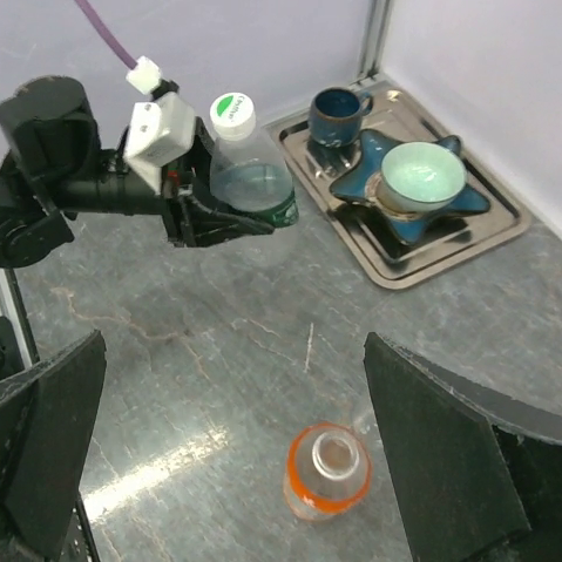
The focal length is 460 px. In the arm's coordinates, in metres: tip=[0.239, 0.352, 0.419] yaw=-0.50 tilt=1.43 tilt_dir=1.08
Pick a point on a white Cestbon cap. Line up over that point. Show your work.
White Cestbon cap: pixel (234, 115)
Where the gripper would land: (257, 502)
Offset right in the picture: about -0.005 m
Offset up in the picture: about 0.211 m
Picture right, in the arm's axes = (cos(yaw), sin(yaw)) = (cos(-0.50), sin(-0.50)) = (0.878, -0.479)
Picture up, in the arm's axes = (-sin(yaw), cos(yaw)) = (0.479, 0.878)
Move = offset right * picture right + offset up * picture up = -0.005 * (0.878, -0.479) + 0.211 * (0.479, 0.878) = (0.097, 0.188) m
Goal = tip + move = (0.239, 0.352) + (0.097, 0.188) = (0.336, 0.540) m
Distance to move = sqrt(0.097^2 + 0.188^2) = 0.212 m
Already lined up (within 0.02 m)? 0.212 >= 0.02, so no
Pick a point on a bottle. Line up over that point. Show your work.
Bottle: pixel (249, 174)
Where the gripper would land: (257, 502)
Offset right in the picture: about 0.003 m
Offset up in the picture: about 0.207 m
Picture right, in the arm's axes = (cos(yaw), sin(yaw)) = (cos(-0.50), sin(-0.50)) = (0.878, -0.479)
Picture up, in the arm's axes = (-sin(yaw), cos(yaw)) = (0.479, 0.878)
Move = offset right * picture right + offset up * picture up = 0.003 * (0.878, -0.479) + 0.207 * (0.479, 0.878) = (0.102, 0.180) m
Goal = tip + move = (0.239, 0.352) + (0.102, 0.180) = (0.341, 0.532) m
Distance to move = sqrt(0.102^2 + 0.180^2) = 0.207 m
Already lined up (within 0.02 m)? 0.207 >= 0.02, so no
